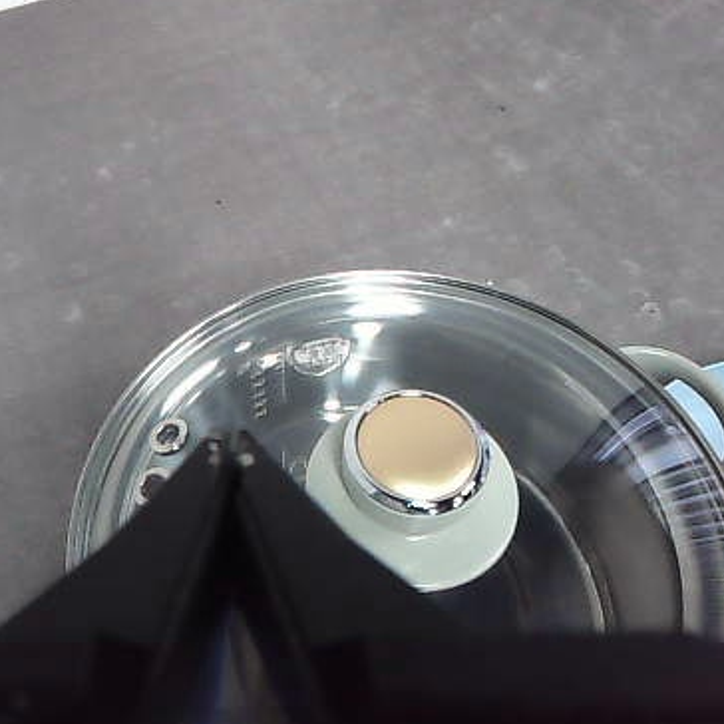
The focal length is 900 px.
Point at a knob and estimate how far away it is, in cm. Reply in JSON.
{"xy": [418, 462], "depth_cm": 29.4}
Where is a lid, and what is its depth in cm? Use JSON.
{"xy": [573, 458], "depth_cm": 39.3}
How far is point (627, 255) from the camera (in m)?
0.57
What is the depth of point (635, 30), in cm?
70.8
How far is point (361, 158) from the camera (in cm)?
64.1
